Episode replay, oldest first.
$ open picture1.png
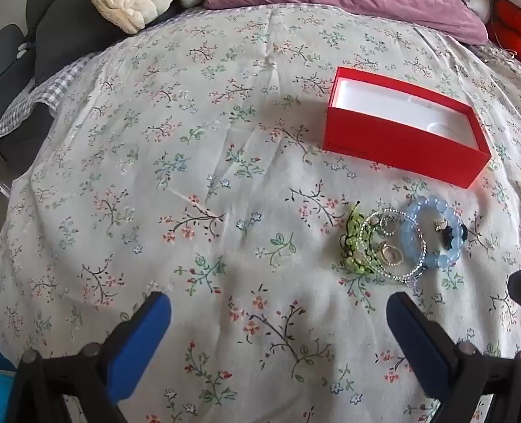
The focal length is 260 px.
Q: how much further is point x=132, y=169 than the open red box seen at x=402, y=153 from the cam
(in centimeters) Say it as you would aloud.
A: five centimetres
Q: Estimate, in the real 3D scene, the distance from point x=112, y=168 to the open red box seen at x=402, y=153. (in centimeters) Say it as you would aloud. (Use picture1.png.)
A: thirty-three centimetres
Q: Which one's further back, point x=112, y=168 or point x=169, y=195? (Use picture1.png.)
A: point x=112, y=168
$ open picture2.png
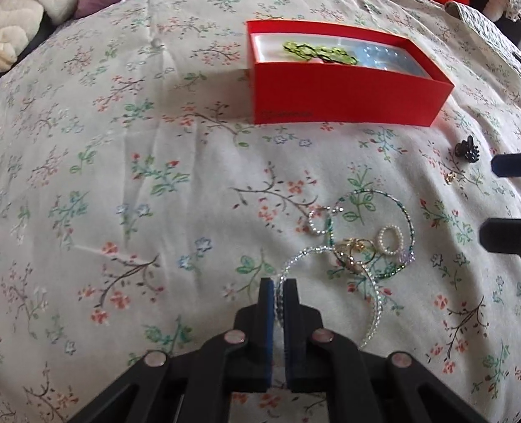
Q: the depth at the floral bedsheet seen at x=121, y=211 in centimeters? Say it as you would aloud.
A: fifteen centimetres
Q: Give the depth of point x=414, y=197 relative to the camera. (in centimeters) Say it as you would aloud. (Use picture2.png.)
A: sixteen centimetres
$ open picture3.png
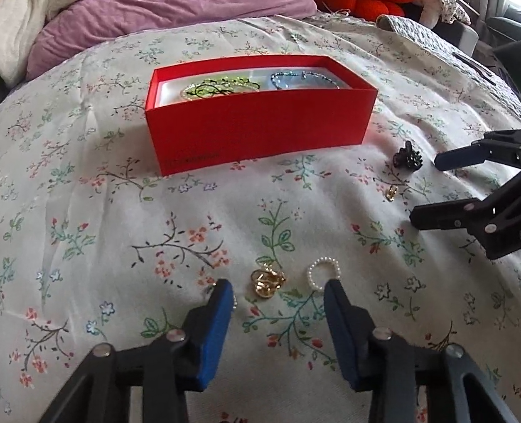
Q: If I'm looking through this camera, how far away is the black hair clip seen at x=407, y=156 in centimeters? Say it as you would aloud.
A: eighteen centimetres
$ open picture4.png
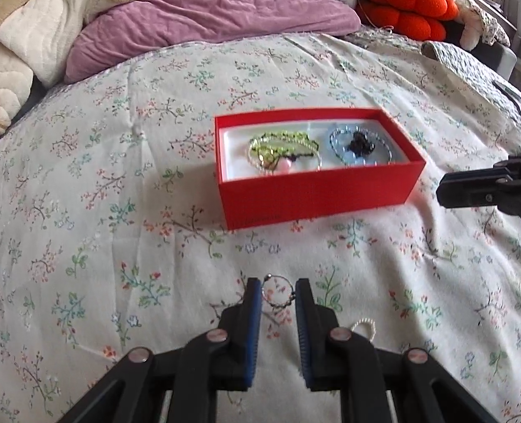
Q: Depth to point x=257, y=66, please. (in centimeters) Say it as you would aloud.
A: thirty-seven centimetres
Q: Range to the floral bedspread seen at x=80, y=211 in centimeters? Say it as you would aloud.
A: twenty-three centimetres
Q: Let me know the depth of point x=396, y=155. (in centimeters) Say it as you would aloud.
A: twenty-one centimetres
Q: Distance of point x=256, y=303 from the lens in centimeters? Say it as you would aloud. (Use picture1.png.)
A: eighteen centimetres
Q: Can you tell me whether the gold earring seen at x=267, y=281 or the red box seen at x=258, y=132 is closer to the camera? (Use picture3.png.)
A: the gold earring
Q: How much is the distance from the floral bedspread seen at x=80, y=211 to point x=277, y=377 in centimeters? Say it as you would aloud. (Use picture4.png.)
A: twenty-five centimetres
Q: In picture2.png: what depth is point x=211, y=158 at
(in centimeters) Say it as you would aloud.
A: seventeen centimetres
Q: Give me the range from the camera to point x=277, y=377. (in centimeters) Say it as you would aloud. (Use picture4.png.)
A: fourteen centimetres
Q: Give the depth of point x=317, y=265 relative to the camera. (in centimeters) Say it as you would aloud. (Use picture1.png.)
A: twenty centimetres
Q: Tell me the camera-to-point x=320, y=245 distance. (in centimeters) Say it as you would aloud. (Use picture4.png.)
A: twenty centimetres
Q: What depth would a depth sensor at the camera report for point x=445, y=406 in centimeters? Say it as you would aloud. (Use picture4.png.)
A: four centimetres
